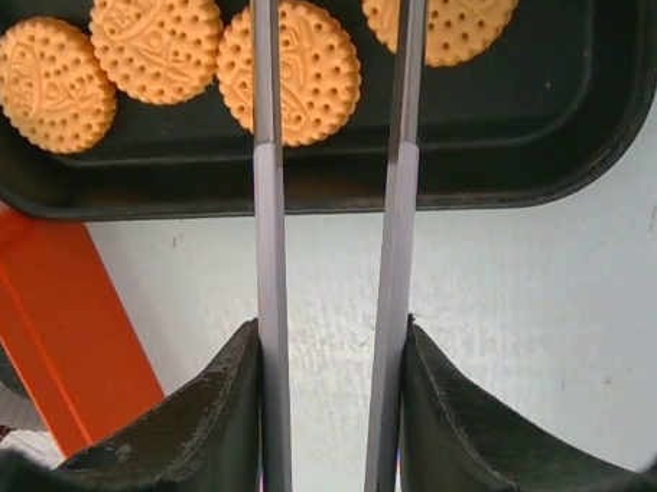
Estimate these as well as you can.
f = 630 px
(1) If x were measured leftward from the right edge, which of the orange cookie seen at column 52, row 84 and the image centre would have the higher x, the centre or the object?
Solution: The object.
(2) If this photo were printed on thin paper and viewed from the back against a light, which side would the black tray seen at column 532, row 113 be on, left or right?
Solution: Left.
